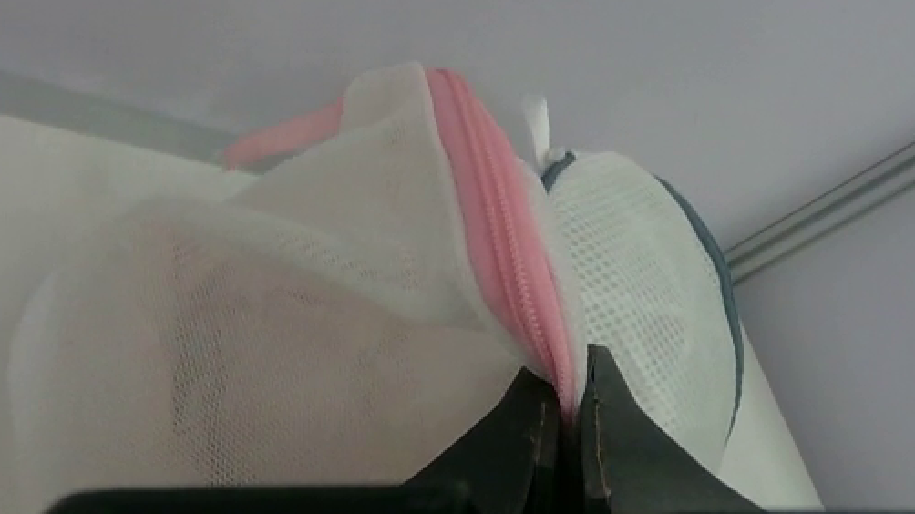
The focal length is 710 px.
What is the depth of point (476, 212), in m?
0.114
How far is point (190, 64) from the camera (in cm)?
29.4
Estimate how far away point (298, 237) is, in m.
0.151
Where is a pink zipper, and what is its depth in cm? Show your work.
Position in the image: (505, 245)
Edges: (469, 251), (538, 229)
Apparent size = sqrt((538 - 469)^2 + (251 - 229)^2) = 72 px
True size ≈ 1.1 cm
Distance = focal length * true size / apparent size = 710 * 1.1 / 72 = 10.8 cm
